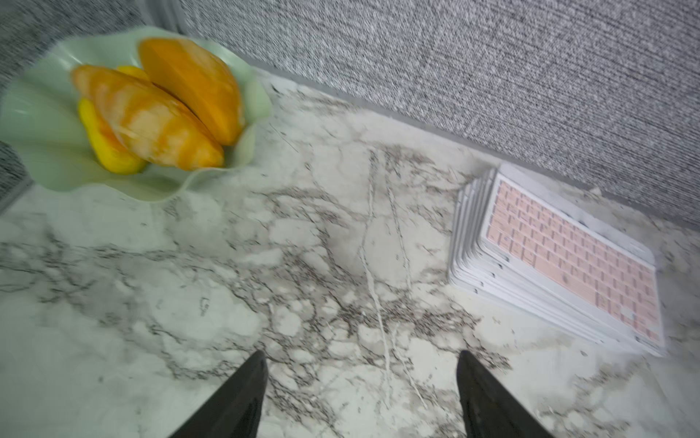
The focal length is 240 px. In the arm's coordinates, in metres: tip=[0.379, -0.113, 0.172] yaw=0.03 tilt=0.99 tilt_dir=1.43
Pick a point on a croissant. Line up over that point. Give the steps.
Croissant: at (154, 125)
Spot straight below the gripper: (314, 362)
Offset right in the image ≈ -0.165 m
Offset up in the image ≈ 0.178 m
Image right, in the arm's axes = (cos(yaw), sin(yaw)) = (cos(0.03), sin(0.03)) = (1.000, 0.030)
Image up, in the arm's axes = (-sin(yaw), cos(yaw)) = (-0.030, 1.000)
Move = offset right × image right + offset up × image up = -0.165 × (1.000, 0.030) + 0.178 × (-0.030, 1.000) = (-0.170, 0.173) m
Goal = tip + move = (0.379, -0.113) + (-0.170, 0.173) = (0.209, 0.060) m
Distance to move = √((-0.170)² + 0.173²) = 0.243 m
Lined up already (within 0.02 m)? 0.243 ≥ 0.02, so no
